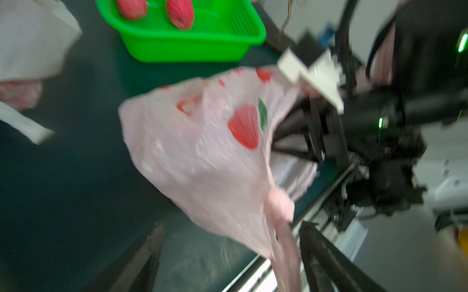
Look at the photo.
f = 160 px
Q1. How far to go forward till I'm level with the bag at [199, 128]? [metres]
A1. about 0.106 metres

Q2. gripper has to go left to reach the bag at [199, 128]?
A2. yes

